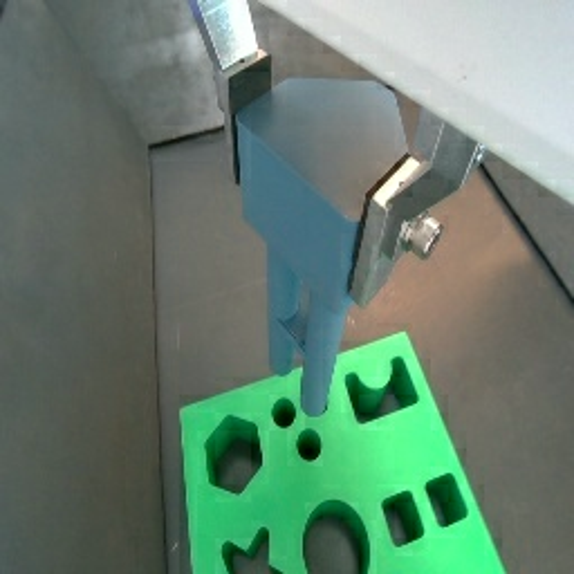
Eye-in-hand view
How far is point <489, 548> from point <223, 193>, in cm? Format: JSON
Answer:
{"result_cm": 44.1}
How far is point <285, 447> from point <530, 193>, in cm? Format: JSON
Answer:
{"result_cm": 42.5}
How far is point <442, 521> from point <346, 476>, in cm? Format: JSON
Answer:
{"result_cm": 9.9}
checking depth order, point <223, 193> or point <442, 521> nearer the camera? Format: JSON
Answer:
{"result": "point <442, 521>"}
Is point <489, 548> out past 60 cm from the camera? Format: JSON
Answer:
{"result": false}
